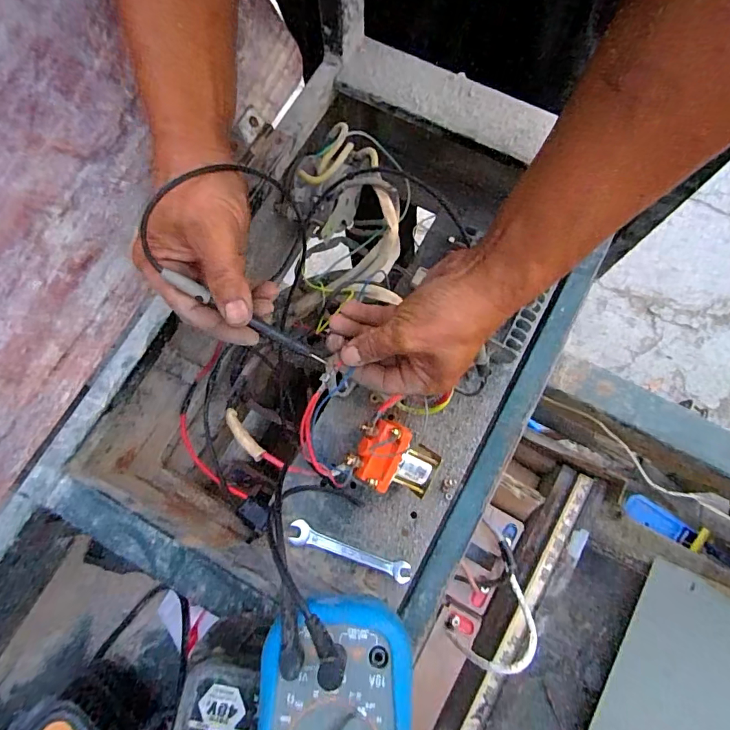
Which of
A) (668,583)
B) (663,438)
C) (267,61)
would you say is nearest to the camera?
(267,61)

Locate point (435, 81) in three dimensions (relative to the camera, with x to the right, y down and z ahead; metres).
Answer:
(0.063, -0.252, 0.394)

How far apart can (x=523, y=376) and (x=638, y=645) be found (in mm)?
575

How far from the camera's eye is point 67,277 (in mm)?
311

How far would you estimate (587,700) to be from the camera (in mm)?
649

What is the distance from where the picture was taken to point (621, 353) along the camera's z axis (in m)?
1.102

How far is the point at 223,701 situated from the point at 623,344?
1.158 meters

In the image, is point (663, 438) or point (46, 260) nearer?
point (46, 260)

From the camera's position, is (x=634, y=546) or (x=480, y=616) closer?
(x=480, y=616)

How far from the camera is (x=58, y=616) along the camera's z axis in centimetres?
40.9

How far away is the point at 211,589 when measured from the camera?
0.300 meters

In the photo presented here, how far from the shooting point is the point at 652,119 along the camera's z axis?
0.678 feet

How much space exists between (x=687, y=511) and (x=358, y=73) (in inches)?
25.32

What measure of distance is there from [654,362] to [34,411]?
47.32 inches

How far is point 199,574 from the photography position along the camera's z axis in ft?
0.990

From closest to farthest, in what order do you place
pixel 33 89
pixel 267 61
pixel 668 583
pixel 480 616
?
pixel 33 89 → pixel 267 61 → pixel 480 616 → pixel 668 583

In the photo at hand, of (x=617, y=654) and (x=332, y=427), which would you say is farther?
(x=617, y=654)

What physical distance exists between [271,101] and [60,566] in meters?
0.466

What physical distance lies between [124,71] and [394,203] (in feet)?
0.713

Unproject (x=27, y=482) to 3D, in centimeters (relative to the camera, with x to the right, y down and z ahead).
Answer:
(-24.0, 8.4, 31.7)

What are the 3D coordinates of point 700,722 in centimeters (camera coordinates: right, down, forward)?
(42.0, 44.7, 55.6)

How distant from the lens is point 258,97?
0.375 metres

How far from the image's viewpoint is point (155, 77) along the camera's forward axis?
27.1 centimetres
